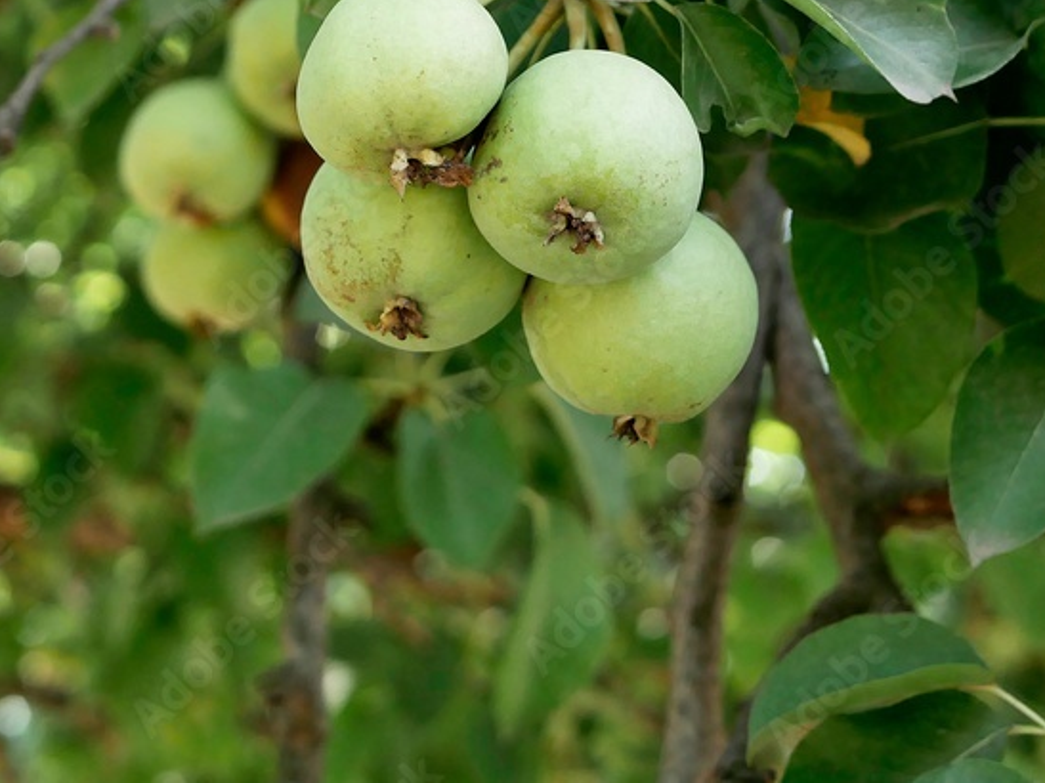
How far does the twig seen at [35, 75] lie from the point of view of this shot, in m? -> 0.617 metres
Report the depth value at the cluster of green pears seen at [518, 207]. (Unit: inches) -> 19.1 inches
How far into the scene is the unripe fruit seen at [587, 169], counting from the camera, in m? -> 0.478 metres
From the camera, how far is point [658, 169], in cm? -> 48.1 centimetres
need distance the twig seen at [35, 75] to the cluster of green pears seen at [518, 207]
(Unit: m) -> 0.169 metres
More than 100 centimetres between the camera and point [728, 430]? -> no
